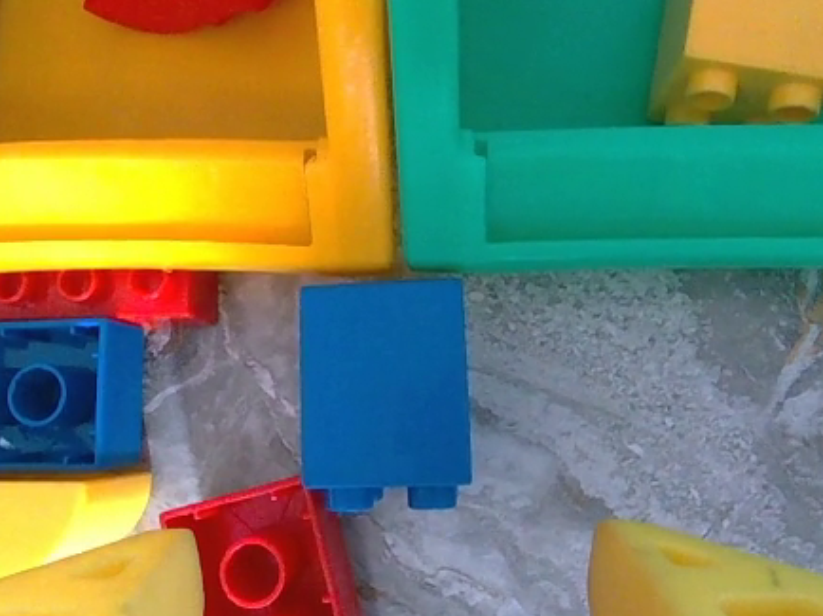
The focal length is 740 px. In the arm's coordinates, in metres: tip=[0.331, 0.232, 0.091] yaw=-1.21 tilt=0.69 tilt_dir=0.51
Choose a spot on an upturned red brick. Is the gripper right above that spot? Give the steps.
Upturned red brick: at (275, 613)
Going straight down, the gripper lands at: (434, 517)
Offset right in the picture ≈ -0.031 m
Offset up in the picture ≈ -0.016 m
Picture right, in the arm's axes = (cos(yaw), sin(yaw)) = (cos(-1.21), sin(-1.21)) = (0.353, -0.936)
Picture up, in the arm's axes = (-sin(yaw), cos(yaw)) = (0.936, 0.353)
Move = offset right · picture right + offset up · picture up = -0.031 · (0.353, -0.936) + (-0.016) · (0.936, 0.353) = (-0.026, 0.023) m
Target = tip + move = (0.331, 0.232) + (-0.026, 0.023) = (0.305, 0.255) m
Distance to move = √((-0.026)² + 0.023²) = 0.035 m
Lined up (within 0.02 m)? 0.035 ≥ 0.02, so no
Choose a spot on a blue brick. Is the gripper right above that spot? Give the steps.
Blue brick: at (385, 385)
Going straight down, the gripper lands at: (434, 517)
Offset right in the picture ≈ -0.006 m
Offset up in the picture ≈ 0.026 m
Picture right, in the arm's axes = (cos(yaw), sin(yaw)) = (cos(-1.21), sin(-1.21)) = (0.353, -0.936)
Picture up, in the arm's axes = (-sin(yaw), cos(yaw)) = (0.936, 0.353)
Move = offset right · picture right + offset up · picture up = -0.006 · (0.353, -0.936) + 0.026 · (0.936, 0.353) = (0.022, 0.015) m
Target = tip + move = (0.331, 0.232) + (0.022, 0.015) = (0.353, 0.247) m
Distance to move = √(0.022² + 0.015²) = 0.027 m
Lined up (within 0.02 m)? 0.027 ≥ 0.02, so no
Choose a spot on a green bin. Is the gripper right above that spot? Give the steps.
Green bin: at (423, 52)
Going straight down, the gripper lands at: (434, 517)
Offset right in the picture ≈ 0.005 m
Offset up in the picture ≈ 0.074 m
Picture right, in the arm's axes = (cos(yaw), sin(yaw)) = (cos(-1.21), sin(-1.21)) = (0.353, -0.936)
Picture up, in the arm's axes = (-sin(yaw), cos(yaw)) = (0.936, 0.353)
Move = offset right · picture right + offset up · picture up = 0.005 · (0.353, -0.936) + 0.074 · (0.936, 0.353) = (0.071, 0.021) m
Target = tip + move = (0.331, 0.232) + (0.071, 0.021) = (0.402, 0.253) m
Distance to move = √(0.071² + 0.021²) = 0.074 m
Lined up (within 0.02 m)? 0.074 ≥ 0.02, so no
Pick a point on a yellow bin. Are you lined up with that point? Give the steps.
Yellow bin: at (346, 52)
Going straight down, the gripper lands at: (434, 517)
Offset right in the picture ≈ -0.007 m
Offset up in the picture ≈ 0.074 m
Picture right, in the arm's axes = (cos(yaw), sin(yaw)) = (cos(-1.21), sin(-1.21)) = (0.353, -0.936)
Picture up, in the arm's axes = (-sin(yaw), cos(yaw)) = (0.936, 0.353)
Move = offset right · picture right + offset up · picture up = -0.007 · (0.353, -0.936) + 0.074 · (0.936, 0.353) = (0.067, 0.033) m
Target = tip + move = (0.331, 0.232) + (0.067, 0.033) = (0.398, 0.265) m
Distance to move = √(0.067² + 0.033²) = 0.075 m
Lined up (within 0.02 m)? 0.075 ≥ 0.02, so no
